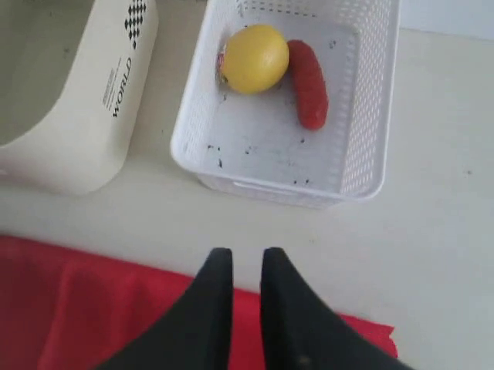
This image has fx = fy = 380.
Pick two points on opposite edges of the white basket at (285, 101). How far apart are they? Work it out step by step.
True size ≈ 14.5 cm
Edge pixels: (186, 86), (389, 106)
Size in the image = sqrt((389 - 186)^2 + (106 - 86)^2) = 204 px
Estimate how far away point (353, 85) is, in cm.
36.4
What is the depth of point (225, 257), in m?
0.11
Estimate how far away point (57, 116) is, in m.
0.22
